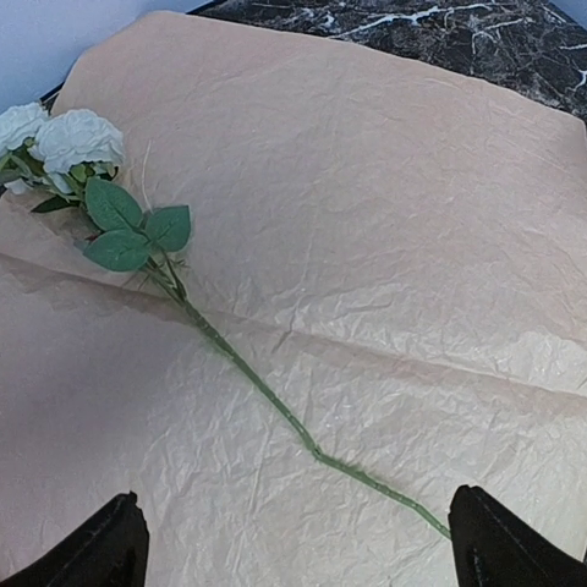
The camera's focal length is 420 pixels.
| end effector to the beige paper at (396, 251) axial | 0.220 metres. |
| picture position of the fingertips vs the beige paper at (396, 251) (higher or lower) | Lower. |
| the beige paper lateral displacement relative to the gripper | 0.073 metres right. |
